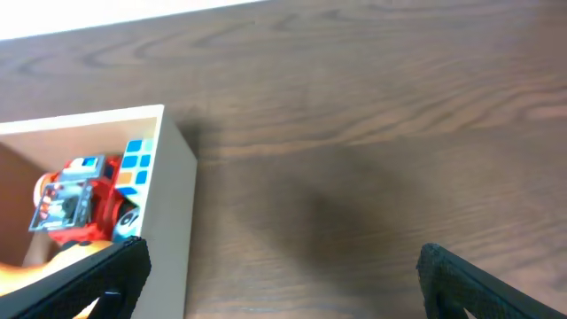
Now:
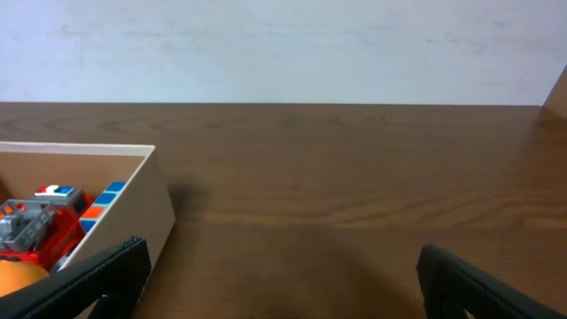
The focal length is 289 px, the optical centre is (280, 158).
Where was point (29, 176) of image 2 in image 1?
[46, 149]
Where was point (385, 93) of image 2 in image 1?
out of view
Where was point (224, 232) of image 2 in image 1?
[246, 166]
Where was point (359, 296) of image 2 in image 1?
[375, 208]
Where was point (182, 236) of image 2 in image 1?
[209, 176]
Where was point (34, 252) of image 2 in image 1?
[91, 224]
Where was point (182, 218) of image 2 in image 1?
[203, 158]
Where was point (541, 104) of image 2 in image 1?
out of view
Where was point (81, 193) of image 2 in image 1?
[106, 160]
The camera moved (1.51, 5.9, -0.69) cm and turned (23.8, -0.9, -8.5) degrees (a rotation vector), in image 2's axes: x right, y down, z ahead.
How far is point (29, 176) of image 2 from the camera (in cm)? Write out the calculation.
In image 1: (46, 149)
Lens distortion: small
With the camera's turn undone = (46, 149) rotated by (-23.8, 0.9, 8.5) degrees = (37, 236)
Parallax in y = 236 - 176 = 60 px
Pixels from centre = 236 - 158 = 78 px
Depth = (focal length * move down - pixels from centre * move ahead) / parallax = (289 * 5.9 - 78 * (-0.69)) / 60 = (1705.1 - (-53.82)) / 60 = 1758.92 / 60 = 29.3 cm
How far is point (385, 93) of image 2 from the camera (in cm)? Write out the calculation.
In image 1: out of view, so can't triangulate
Estimated depth ≈ 58.9 cm
